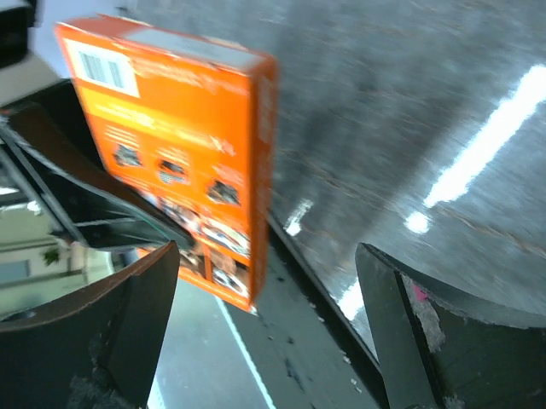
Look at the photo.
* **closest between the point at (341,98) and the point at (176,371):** The point at (341,98).
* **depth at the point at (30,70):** 20 centimeters.
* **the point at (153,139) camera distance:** 16 centimeters.
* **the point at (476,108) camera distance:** 15 centimeters.
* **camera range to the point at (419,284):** 10 centimeters.
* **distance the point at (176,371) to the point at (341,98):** 48 centimeters.
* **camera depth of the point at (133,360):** 10 centimeters.
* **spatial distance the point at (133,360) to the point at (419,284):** 9 centimeters.
